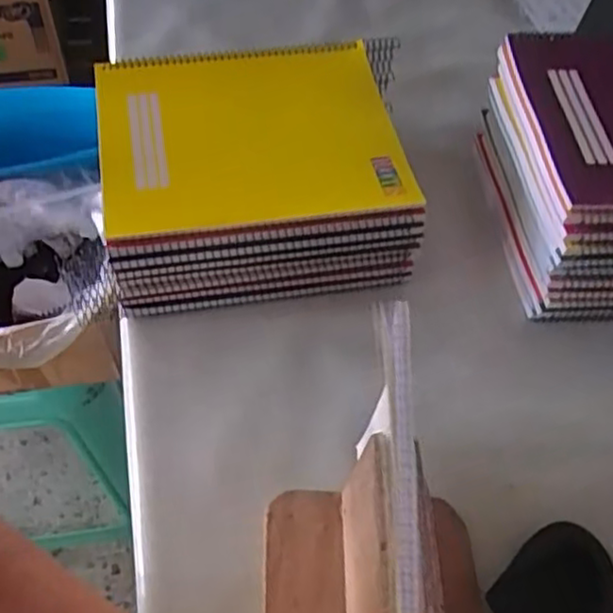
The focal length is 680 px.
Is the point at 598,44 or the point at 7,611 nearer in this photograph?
the point at 7,611

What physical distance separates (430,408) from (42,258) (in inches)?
18.91

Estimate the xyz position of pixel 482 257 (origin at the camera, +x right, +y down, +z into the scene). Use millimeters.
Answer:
(153, -43, 612)

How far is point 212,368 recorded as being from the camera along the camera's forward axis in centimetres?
55.6

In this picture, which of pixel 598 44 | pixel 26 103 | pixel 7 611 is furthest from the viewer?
pixel 26 103

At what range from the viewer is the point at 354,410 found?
0.532 meters

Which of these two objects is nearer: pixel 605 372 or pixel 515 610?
pixel 515 610

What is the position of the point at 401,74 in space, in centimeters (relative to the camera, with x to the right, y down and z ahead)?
(10.0, -24.6, 71.9)

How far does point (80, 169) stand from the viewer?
28.99 inches

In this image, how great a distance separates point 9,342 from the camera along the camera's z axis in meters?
0.624

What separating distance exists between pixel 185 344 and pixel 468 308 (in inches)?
9.37

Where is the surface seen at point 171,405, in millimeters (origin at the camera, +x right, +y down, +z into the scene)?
(-108, 79, 543)

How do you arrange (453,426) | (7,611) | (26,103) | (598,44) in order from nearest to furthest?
1. (7,611)
2. (453,426)
3. (598,44)
4. (26,103)

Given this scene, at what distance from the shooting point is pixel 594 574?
1.511ft

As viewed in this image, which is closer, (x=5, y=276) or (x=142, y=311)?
(x=142, y=311)

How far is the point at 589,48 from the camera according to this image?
0.599 metres

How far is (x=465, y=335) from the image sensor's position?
0.572 m

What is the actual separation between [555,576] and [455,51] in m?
0.535

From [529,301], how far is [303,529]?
0.865ft

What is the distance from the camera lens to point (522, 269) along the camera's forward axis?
0.584m

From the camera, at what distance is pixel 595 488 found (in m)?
0.508

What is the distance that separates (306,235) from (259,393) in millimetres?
132

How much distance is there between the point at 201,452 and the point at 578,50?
46.1 centimetres
